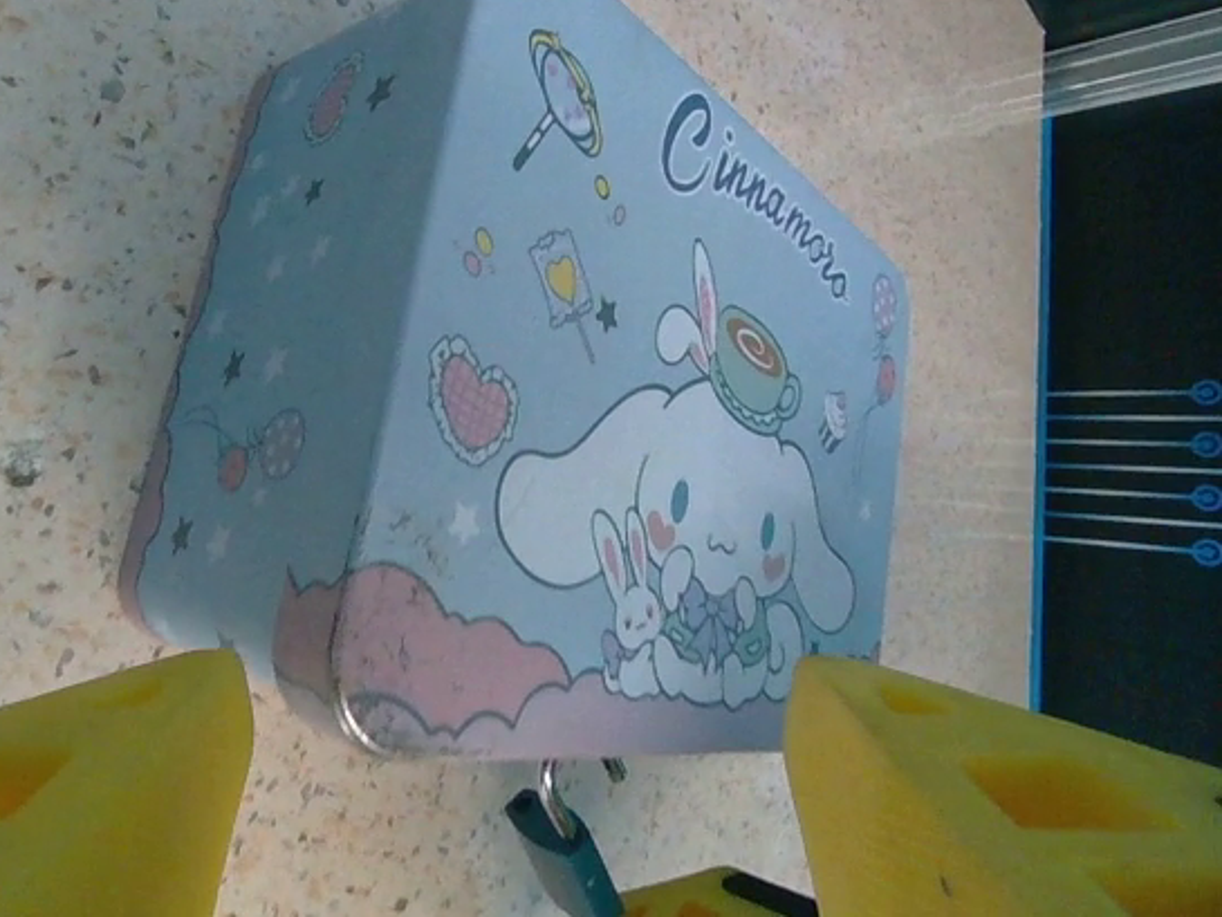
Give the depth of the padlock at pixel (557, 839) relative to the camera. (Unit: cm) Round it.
19 cm or so.
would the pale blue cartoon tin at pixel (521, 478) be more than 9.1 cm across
yes
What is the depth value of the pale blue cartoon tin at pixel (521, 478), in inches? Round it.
Approximately 5 in.
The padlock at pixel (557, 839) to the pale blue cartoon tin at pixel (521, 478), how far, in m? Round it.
The distance is about 0.10 m.
